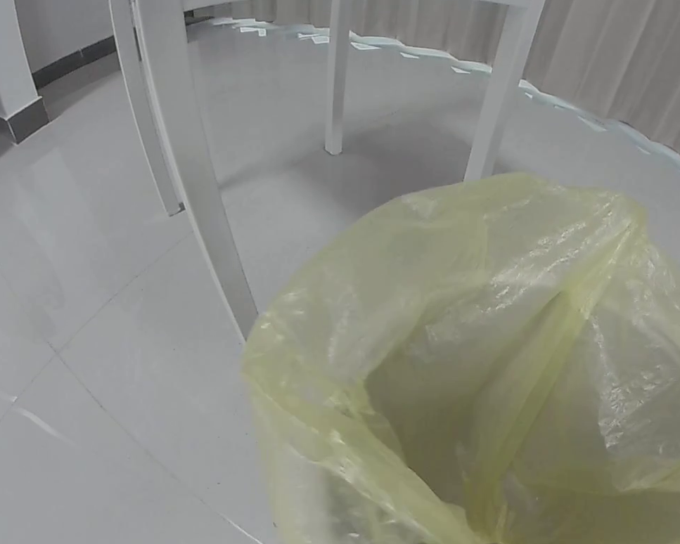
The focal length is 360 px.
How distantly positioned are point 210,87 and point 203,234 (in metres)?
1.050

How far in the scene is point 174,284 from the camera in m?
0.538

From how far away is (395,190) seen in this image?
26.83 inches

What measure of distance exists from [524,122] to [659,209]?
0.461 meters

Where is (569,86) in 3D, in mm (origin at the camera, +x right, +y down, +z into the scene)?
(755, -715, 1107)

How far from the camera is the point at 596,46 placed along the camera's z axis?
97.5 centimetres

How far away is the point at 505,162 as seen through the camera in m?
0.786

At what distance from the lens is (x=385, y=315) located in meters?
0.140

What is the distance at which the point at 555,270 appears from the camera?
0.496ft

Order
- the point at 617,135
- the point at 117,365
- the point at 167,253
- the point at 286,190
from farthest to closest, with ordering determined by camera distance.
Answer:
the point at 617,135 > the point at 286,190 > the point at 167,253 > the point at 117,365

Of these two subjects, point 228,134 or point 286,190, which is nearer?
point 286,190

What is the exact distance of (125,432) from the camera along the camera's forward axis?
38.3 cm

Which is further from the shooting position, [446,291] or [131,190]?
[131,190]

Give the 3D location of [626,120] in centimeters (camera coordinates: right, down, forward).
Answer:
(96.2, -61.4, 103.5)

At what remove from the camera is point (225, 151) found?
808 mm

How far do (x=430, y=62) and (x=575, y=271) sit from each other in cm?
151.4

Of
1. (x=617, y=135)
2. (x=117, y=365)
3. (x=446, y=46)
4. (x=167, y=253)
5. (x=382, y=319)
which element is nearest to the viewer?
(x=382, y=319)

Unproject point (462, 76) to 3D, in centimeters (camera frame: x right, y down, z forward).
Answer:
(40.5, -74.7, 127.0)

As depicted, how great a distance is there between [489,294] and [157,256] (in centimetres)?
55.8

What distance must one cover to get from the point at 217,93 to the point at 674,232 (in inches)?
50.63

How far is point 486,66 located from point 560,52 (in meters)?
0.316

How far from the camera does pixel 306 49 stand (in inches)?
57.89

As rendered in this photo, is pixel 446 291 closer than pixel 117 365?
Yes
